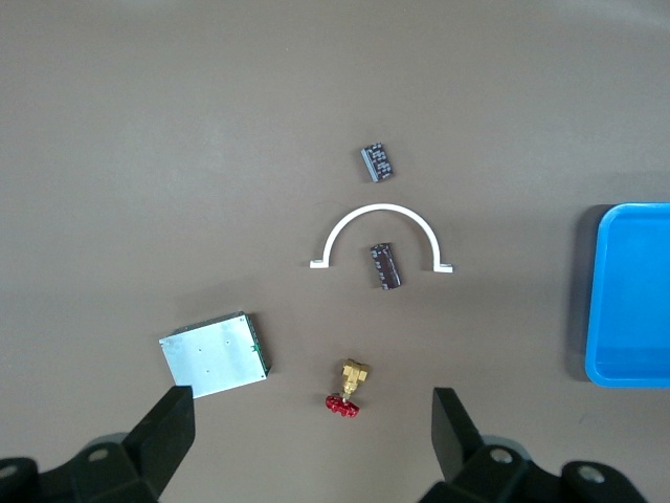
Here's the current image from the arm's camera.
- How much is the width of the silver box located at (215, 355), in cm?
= 13.3
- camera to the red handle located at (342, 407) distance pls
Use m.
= 0.588
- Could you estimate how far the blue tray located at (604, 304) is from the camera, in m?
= 0.591
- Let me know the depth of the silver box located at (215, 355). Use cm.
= 57.3
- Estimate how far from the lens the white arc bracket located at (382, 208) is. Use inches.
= 21.8
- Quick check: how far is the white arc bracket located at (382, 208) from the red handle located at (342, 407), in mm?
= 292
